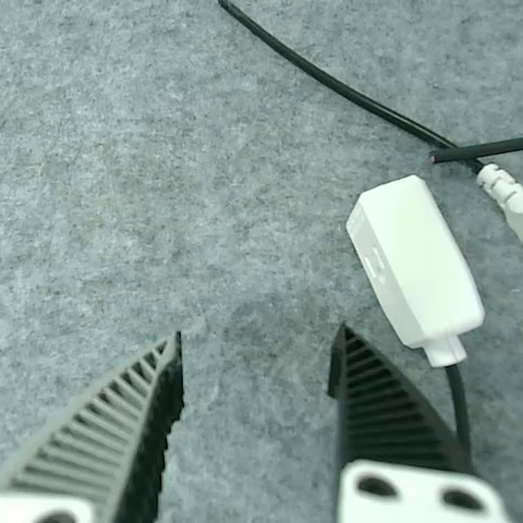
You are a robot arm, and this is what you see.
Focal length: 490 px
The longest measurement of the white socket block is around 0.058 meters.
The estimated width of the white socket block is 0.031 meters.
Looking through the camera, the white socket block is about 0.144 meters away.
